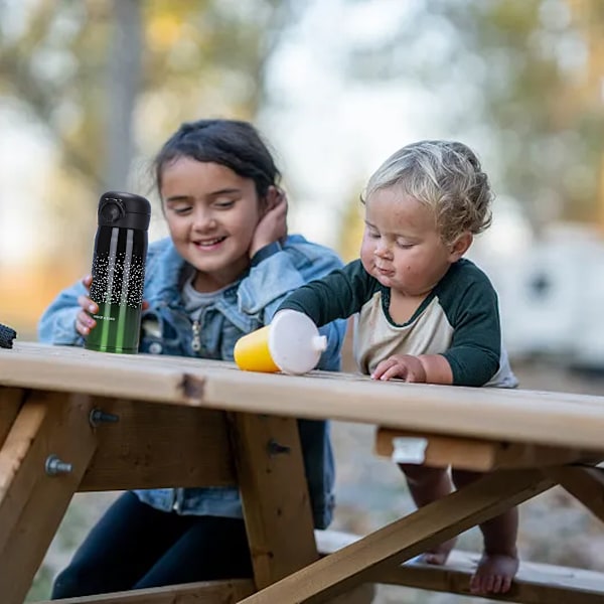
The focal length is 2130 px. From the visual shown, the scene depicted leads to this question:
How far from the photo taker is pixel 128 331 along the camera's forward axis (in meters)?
4.24

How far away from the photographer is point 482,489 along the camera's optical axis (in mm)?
3607

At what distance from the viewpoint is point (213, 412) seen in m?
4.47

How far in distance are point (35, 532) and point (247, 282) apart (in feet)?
4.13

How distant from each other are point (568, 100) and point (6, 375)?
1272 inches

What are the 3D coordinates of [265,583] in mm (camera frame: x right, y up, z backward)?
(-79, -603, -4572)

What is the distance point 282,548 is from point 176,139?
1.03 metres

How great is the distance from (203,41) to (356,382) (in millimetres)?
21728

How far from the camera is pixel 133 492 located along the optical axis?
514 centimetres

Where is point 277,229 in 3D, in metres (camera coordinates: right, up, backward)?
(-0.06, 0.17, -4.92)

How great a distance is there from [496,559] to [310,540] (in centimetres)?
41

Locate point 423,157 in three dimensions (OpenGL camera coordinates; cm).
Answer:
(22, 26, -381)

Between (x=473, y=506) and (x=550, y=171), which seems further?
(x=550, y=171)

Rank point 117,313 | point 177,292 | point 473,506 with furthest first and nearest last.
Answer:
point 177,292
point 117,313
point 473,506

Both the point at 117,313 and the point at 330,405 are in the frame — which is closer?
the point at 330,405

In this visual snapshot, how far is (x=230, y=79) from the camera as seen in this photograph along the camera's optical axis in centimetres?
2668

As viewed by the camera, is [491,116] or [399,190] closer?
[399,190]

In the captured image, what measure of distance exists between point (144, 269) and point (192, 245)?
21.0 inches

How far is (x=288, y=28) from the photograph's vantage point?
81.3 feet

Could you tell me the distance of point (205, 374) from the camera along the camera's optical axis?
2.72 meters

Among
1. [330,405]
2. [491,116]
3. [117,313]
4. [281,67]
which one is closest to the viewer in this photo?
[330,405]

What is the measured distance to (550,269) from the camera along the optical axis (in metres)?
25.1

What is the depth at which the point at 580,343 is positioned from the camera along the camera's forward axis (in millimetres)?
24128
